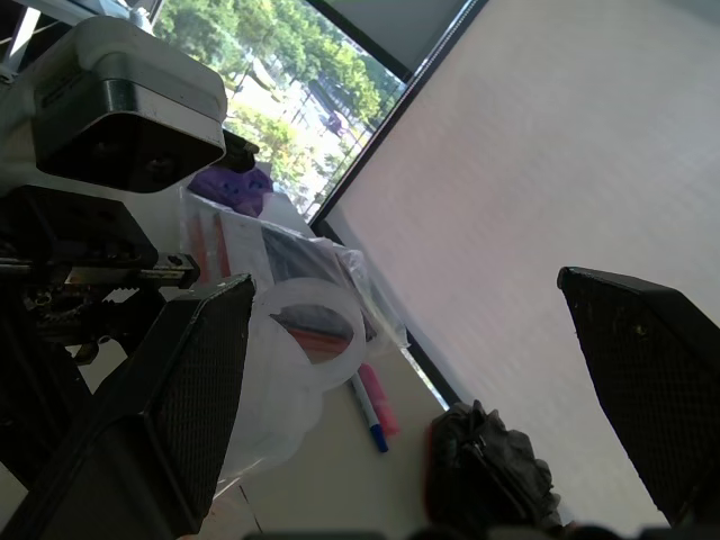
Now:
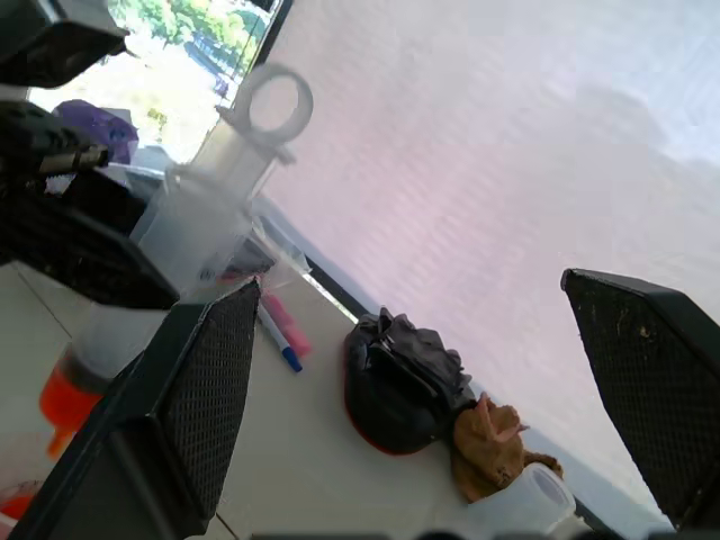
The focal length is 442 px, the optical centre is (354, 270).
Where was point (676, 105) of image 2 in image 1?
out of view
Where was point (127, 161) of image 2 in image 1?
[259, 213]
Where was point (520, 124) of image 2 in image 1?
[652, 235]
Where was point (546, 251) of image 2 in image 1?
hidden
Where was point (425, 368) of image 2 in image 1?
[516, 481]
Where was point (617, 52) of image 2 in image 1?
out of view
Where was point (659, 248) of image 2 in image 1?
out of view
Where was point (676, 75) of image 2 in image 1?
out of view
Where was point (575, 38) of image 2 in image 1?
out of view
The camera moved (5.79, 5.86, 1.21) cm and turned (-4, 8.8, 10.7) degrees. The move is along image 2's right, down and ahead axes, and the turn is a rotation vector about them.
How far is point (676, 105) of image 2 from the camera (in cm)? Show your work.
Match in image 1: out of view, so can't triangulate
Depth ≈ 57.7 cm
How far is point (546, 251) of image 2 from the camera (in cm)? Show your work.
Match in image 1: hidden, so can't triangulate
Depth ≈ 68.8 cm
